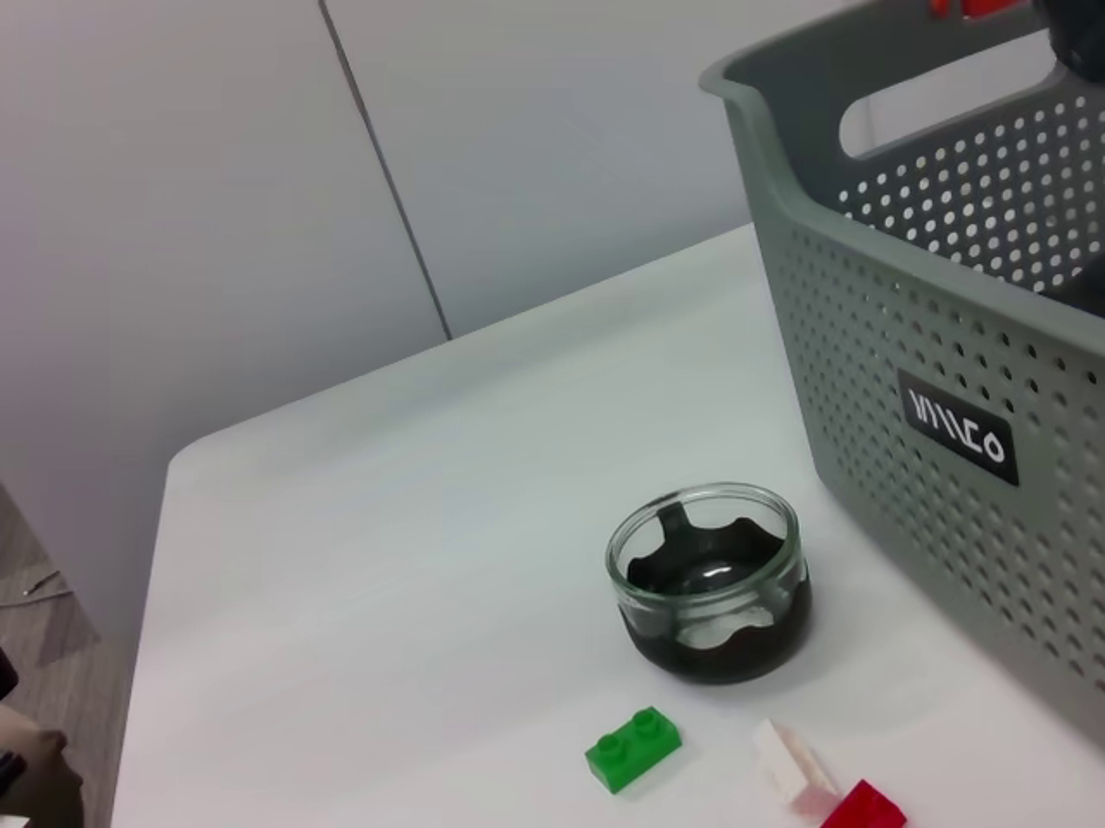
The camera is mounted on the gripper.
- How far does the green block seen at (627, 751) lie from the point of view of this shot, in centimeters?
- 37.0 cm
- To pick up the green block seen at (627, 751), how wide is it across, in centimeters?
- 1.7 cm
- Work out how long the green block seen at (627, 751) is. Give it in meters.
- 0.032 m
